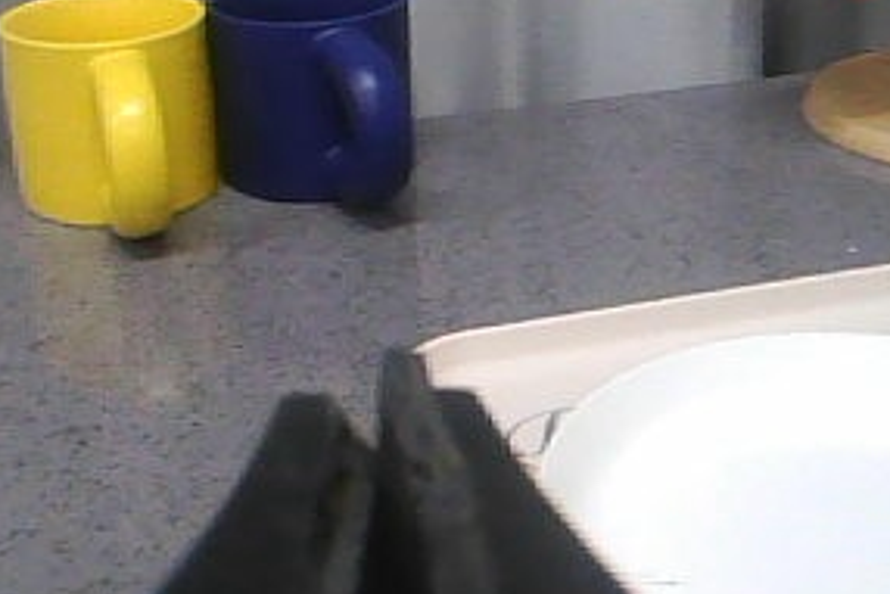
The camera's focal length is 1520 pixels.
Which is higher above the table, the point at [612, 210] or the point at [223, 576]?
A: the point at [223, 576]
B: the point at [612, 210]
A: the point at [223, 576]

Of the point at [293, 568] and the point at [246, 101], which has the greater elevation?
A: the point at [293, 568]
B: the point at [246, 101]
A: the point at [293, 568]

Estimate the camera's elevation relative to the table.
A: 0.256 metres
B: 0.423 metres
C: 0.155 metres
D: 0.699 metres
A: 0.256 metres

